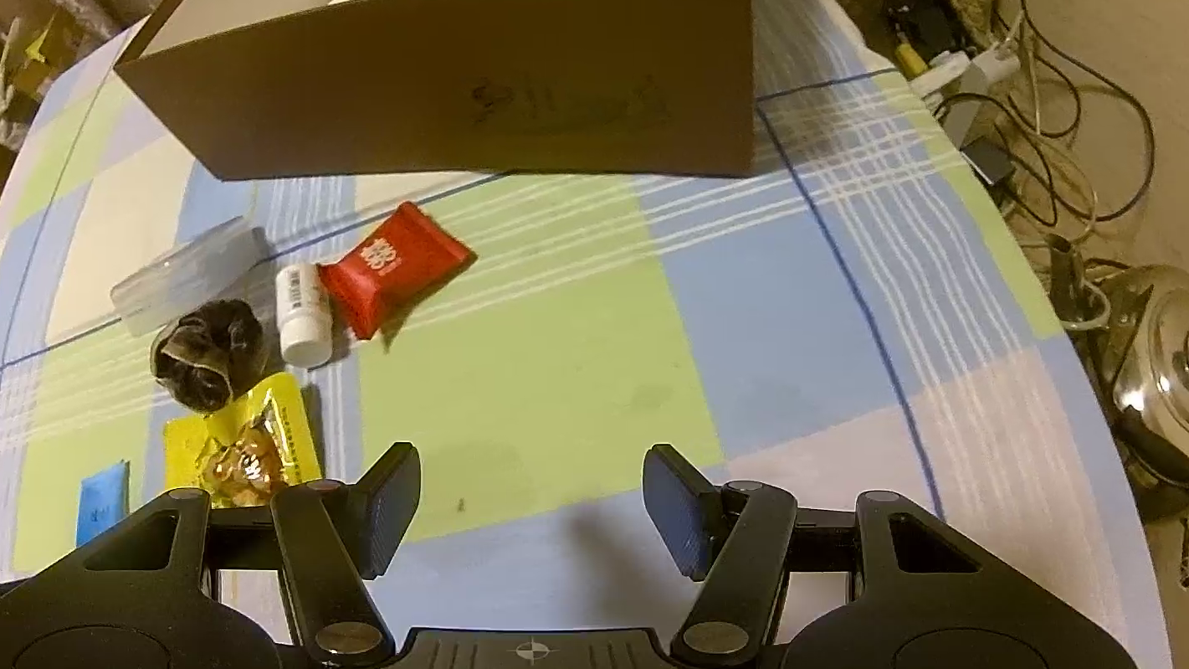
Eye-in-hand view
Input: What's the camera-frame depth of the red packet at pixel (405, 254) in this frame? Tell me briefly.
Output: Roughly 29.1cm.
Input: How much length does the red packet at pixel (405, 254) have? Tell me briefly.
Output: Maybe 6.1cm.
